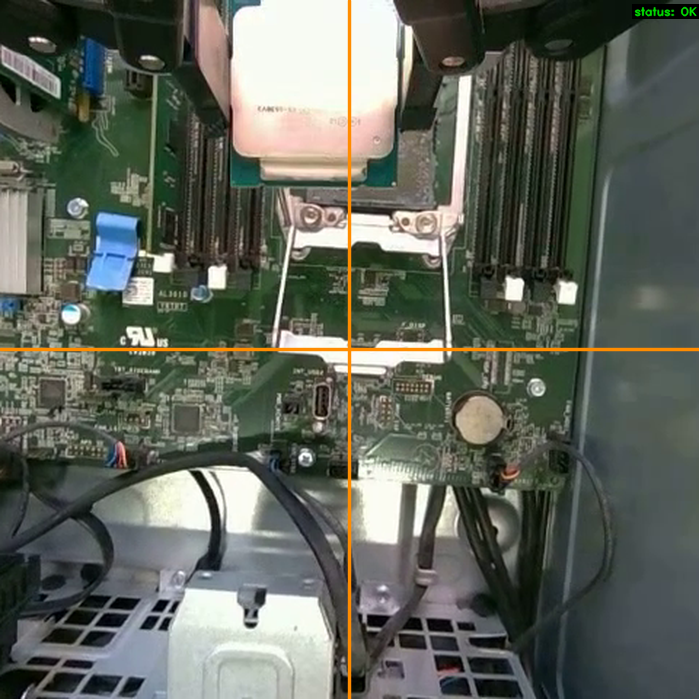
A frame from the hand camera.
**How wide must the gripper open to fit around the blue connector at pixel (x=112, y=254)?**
Something like 0.7 inches.

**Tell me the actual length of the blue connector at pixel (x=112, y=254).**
I'd say 1.2 inches.

